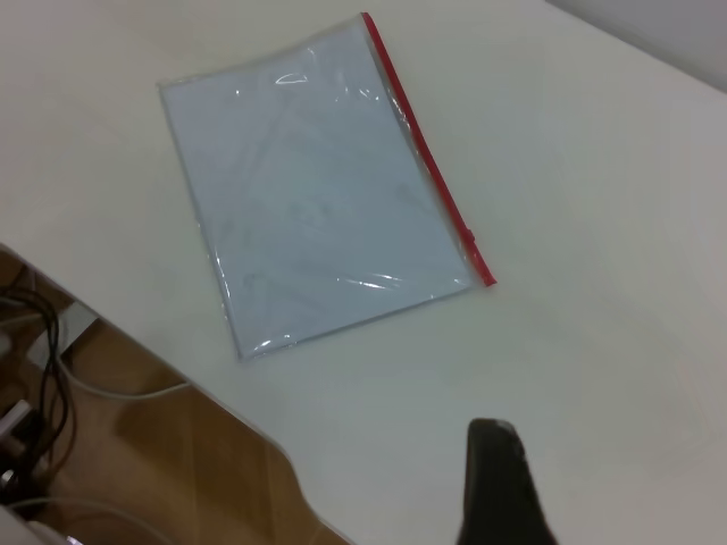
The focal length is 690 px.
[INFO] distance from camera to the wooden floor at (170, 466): 135.1 cm
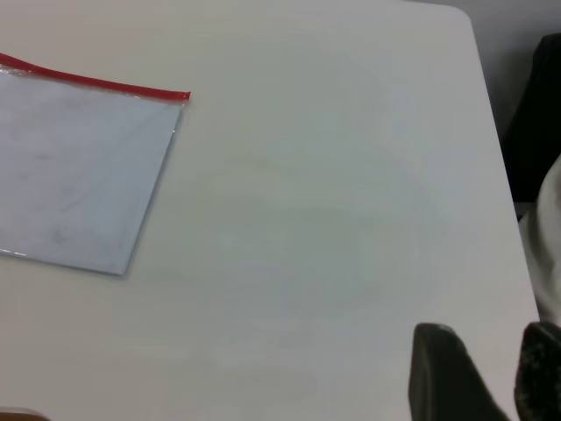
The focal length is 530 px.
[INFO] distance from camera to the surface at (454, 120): 63.7 cm
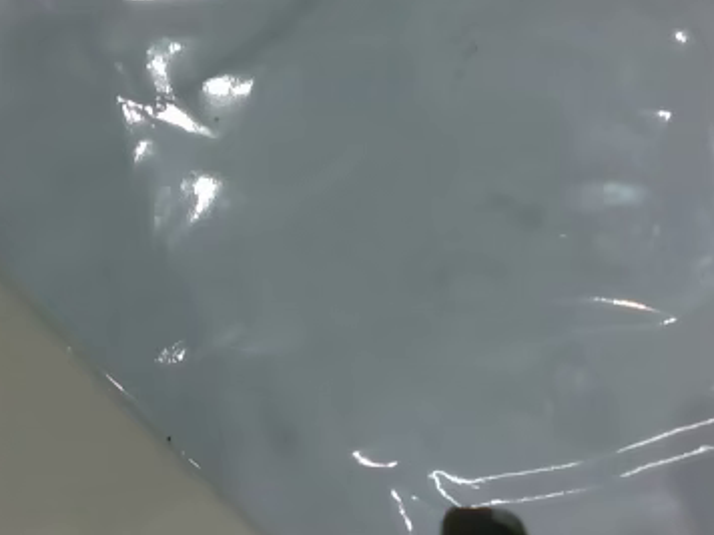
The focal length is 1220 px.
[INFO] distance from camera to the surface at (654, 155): 30.7 cm
